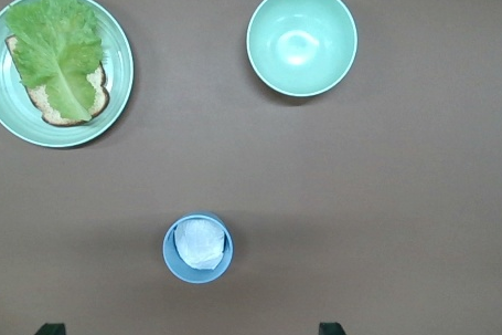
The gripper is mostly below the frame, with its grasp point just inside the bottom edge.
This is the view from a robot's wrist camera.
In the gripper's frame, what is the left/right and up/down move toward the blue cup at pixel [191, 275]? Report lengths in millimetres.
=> left 27 mm; down 102 mm
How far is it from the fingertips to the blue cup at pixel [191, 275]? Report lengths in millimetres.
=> 380 mm
